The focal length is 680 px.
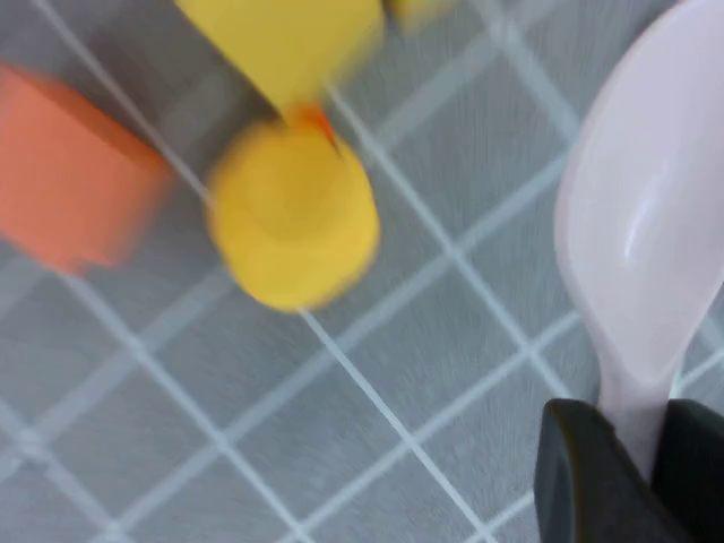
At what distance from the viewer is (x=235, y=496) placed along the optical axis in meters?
0.235

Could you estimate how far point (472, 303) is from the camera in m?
0.221

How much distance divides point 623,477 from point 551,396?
144 millimetres

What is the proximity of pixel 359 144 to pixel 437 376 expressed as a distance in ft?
0.261

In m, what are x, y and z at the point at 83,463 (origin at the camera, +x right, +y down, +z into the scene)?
(-0.093, 0.062, 0.234)

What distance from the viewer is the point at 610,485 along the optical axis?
0.274 feet

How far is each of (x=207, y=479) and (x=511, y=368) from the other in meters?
0.109

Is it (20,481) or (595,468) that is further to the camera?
(20,481)

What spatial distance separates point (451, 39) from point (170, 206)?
0.100 metres

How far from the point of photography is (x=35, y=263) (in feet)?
0.724

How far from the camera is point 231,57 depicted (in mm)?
170

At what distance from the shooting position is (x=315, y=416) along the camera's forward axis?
9.02 inches

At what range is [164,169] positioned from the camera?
0.201 m

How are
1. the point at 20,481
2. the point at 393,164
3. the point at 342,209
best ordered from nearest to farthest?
the point at 342,209 → the point at 393,164 → the point at 20,481

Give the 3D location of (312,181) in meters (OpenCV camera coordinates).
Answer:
(-0.011, -0.025, 0.175)

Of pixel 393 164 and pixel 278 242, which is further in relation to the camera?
pixel 393 164

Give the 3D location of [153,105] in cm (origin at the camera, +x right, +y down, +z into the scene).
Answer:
(-6.2, -5.3, 20.9)

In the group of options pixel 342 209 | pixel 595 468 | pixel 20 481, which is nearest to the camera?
pixel 595 468

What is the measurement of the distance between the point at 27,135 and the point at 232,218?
55 mm

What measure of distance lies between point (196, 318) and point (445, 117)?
0.102m

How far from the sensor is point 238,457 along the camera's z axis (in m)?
0.232

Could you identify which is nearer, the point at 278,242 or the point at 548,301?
the point at 278,242

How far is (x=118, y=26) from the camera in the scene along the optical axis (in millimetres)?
204
